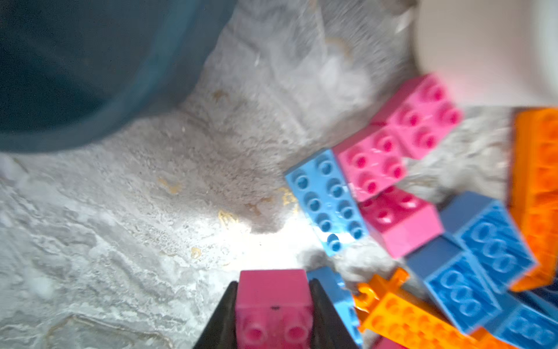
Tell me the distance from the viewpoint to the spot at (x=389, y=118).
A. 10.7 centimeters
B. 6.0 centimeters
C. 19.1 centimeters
A. 10.7 centimeters
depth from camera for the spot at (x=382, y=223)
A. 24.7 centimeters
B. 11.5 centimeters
B. 11.5 centimeters
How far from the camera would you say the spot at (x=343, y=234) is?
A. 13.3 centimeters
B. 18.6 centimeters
A. 13.3 centimeters
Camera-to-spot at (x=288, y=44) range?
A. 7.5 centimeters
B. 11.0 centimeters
B. 11.0 centimeters
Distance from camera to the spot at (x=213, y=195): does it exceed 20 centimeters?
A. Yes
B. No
B. No
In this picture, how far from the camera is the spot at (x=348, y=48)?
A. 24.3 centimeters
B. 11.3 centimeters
B. 11.3 centimeters
